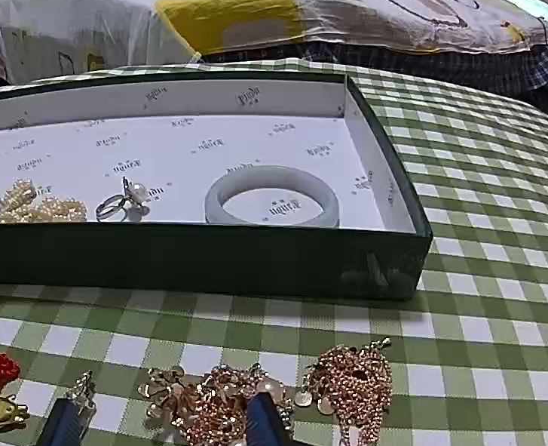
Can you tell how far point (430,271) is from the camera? Maybe 0.211 metres.
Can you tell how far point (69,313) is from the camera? Maybe 0.176 metres.
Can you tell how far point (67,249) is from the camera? Maybe 0.176 metres.
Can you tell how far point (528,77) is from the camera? Maybe 1.147 metres.
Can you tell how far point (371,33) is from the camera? Maybe 0.732 metres.
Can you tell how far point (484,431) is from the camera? Maybe 0.141 metres.
